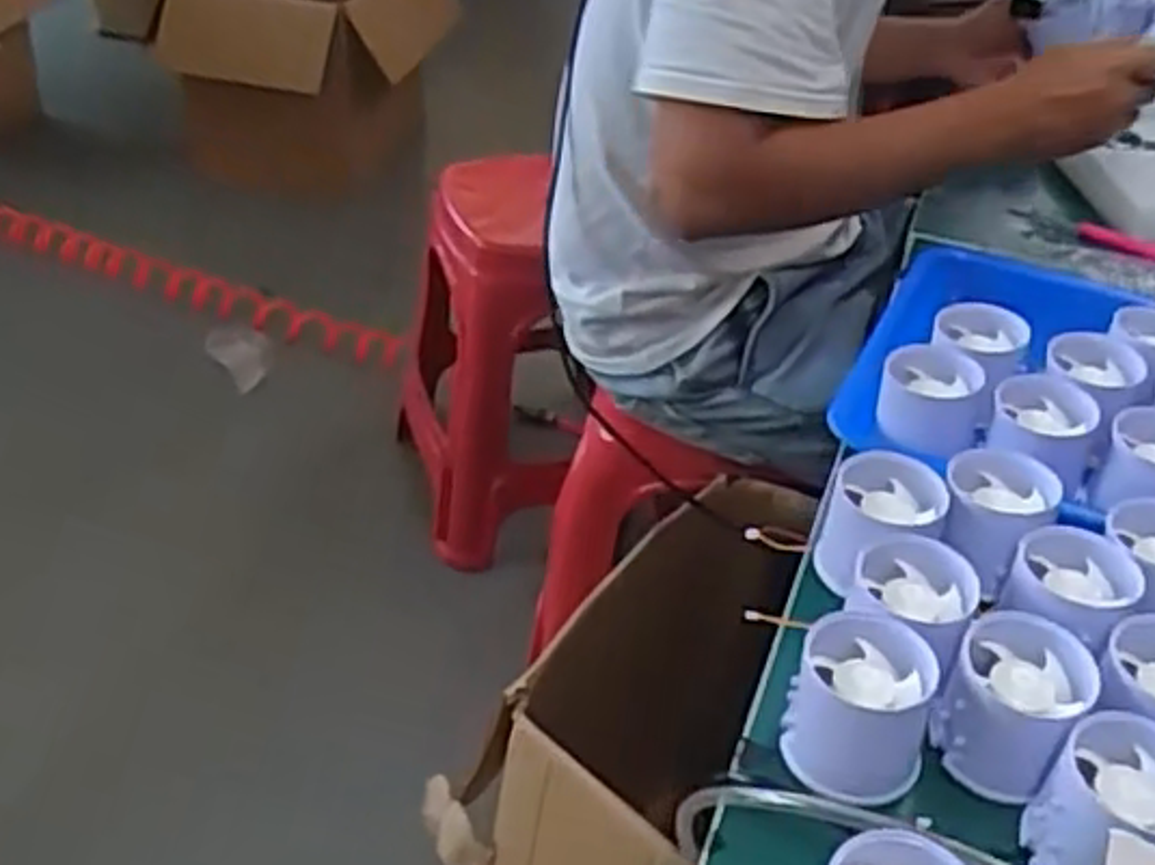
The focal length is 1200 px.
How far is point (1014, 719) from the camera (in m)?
0.46
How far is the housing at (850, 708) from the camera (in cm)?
48.3
